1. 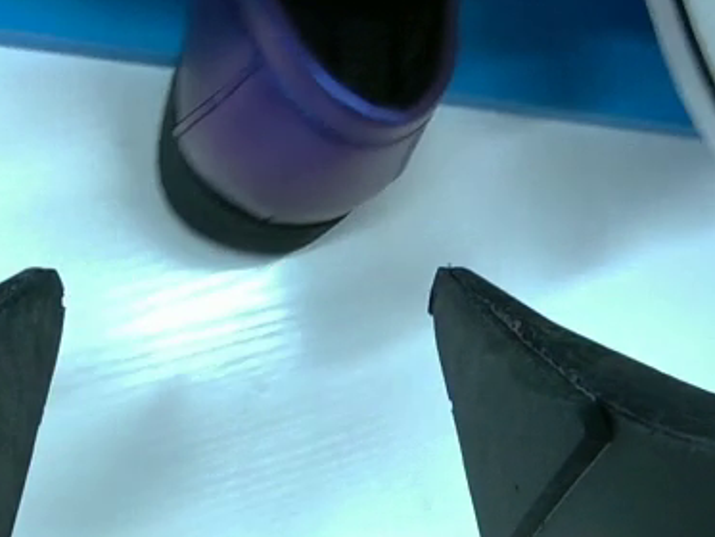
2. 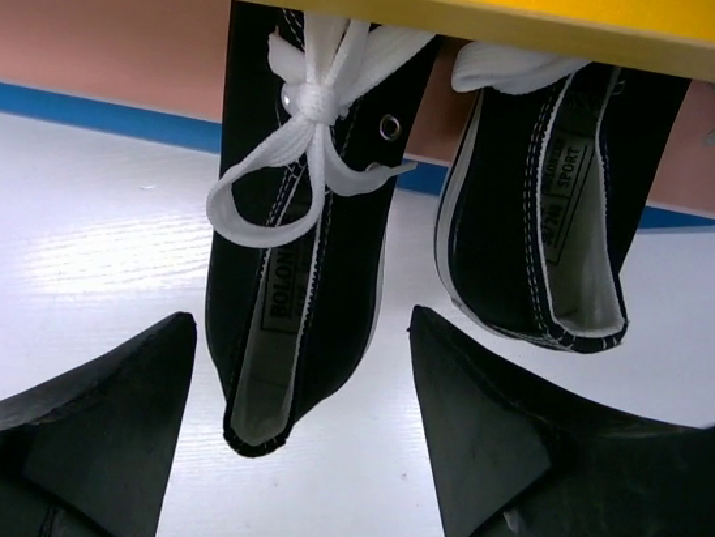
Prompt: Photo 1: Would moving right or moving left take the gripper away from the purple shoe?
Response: Left

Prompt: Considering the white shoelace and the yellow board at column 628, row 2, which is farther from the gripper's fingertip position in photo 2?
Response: The yellow board

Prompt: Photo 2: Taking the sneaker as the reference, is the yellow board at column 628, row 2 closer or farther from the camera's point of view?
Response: Closer

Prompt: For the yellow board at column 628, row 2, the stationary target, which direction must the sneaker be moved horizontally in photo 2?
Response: Right

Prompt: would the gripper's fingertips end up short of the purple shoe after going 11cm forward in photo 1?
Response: No

